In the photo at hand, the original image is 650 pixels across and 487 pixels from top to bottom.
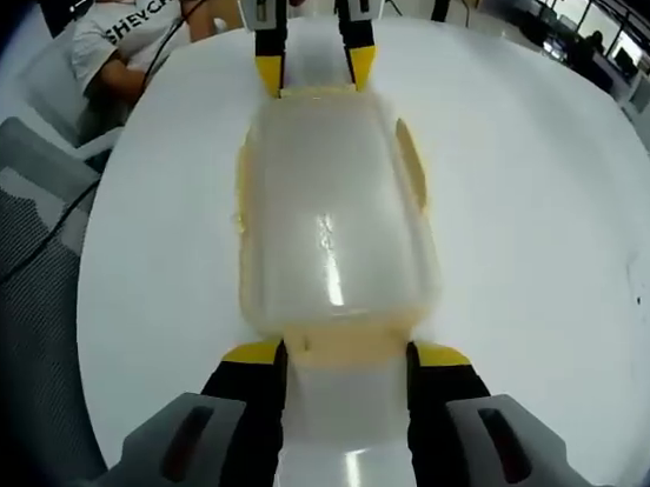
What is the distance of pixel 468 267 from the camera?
135 millimetres

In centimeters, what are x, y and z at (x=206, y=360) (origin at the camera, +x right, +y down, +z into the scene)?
(-7.1, 7.0, 12.6)

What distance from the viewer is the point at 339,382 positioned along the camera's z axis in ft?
0.392

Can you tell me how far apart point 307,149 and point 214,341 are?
5.32 inches

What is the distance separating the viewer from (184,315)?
135 millimetres

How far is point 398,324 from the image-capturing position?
0.401 ft

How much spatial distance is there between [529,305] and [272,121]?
0.228 metres

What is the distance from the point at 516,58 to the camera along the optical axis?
236 millimetres

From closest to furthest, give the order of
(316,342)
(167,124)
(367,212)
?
(316,342), (367,212), (167,124)

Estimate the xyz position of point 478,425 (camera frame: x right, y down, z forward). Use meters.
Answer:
(0.039, 0.049, 0.043)

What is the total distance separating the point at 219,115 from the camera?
0.625ft

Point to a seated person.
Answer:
(130, 22)

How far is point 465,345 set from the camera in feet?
0.395

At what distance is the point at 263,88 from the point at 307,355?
0.225 metres

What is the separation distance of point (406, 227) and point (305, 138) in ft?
0.301

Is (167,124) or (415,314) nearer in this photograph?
(415,314)

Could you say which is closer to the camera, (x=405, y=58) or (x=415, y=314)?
(x=415, y=314)

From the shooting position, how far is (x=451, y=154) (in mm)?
163
